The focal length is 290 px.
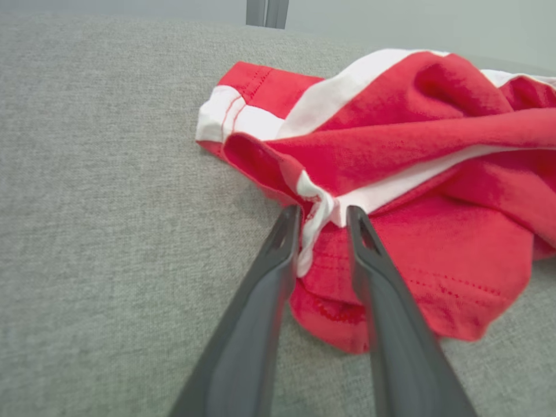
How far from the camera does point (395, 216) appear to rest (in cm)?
11.4

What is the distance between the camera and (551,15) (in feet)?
1.858

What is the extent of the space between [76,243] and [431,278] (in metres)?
0.124

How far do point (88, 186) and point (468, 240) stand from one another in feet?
0.491

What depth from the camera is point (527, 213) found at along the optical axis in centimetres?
9.7

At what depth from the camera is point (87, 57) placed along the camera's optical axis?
6.94 inches

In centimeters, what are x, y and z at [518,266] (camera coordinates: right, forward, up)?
(8.1, 8.4, -2.0)

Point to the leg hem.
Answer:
(311, 202)

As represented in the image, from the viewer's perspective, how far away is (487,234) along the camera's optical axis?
95mm

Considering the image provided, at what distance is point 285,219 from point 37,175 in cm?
10.4

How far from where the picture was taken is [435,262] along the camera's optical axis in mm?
92

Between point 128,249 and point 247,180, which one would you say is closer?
point 128,249

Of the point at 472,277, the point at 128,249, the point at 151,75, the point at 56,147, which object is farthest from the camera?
the point at 151,75

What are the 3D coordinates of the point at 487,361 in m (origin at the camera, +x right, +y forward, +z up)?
(0.081, 0.099, -0.060)

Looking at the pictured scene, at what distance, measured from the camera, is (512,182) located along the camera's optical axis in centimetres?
9.8

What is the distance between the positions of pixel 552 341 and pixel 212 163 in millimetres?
172

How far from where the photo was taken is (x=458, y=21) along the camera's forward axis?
560 mm

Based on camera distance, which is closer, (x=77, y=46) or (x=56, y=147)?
(x=56, y=147)
